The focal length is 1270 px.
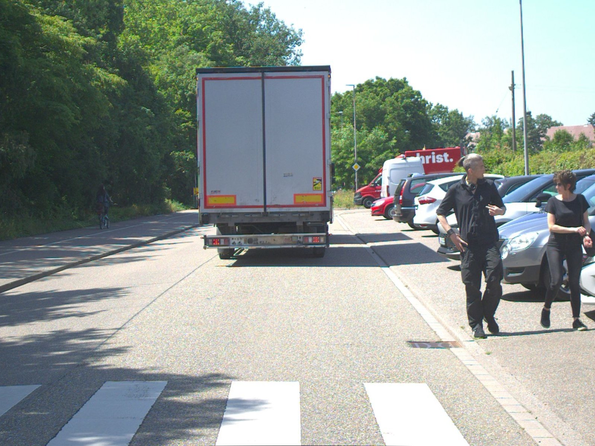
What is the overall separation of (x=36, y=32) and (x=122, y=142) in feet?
66.7

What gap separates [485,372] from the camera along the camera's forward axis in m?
10.8

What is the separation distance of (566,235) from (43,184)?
1553 inches

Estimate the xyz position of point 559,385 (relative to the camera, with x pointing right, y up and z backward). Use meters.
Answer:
(2.04, -1.26, -9.97)

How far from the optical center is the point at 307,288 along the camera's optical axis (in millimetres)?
19067

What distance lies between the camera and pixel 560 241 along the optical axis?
12.8 m

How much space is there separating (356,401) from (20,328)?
21.6 ft

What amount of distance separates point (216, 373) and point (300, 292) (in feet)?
25.3

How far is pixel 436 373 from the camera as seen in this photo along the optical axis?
35.7ft

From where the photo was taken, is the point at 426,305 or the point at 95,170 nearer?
the point at 426,305

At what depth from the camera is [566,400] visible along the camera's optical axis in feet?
30.1

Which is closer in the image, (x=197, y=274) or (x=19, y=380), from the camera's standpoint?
(x=19, y=380)

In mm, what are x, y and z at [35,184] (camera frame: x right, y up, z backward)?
(-10402, 1505, -50451)

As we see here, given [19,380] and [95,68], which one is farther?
[95,68]

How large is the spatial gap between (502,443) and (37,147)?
122 feet

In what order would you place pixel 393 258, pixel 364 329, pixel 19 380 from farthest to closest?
pixel 393 258 → pixel 364 329 → pixel 19 380

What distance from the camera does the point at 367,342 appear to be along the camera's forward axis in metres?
12.8

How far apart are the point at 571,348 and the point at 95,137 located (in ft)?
159

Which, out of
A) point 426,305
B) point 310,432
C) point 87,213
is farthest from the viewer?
point 87,213

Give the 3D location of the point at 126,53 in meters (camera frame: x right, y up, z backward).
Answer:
(-9.66, 9.54, -72.14)

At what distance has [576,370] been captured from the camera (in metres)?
10.5

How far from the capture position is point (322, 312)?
52.0ft

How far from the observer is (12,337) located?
1388 centimetres
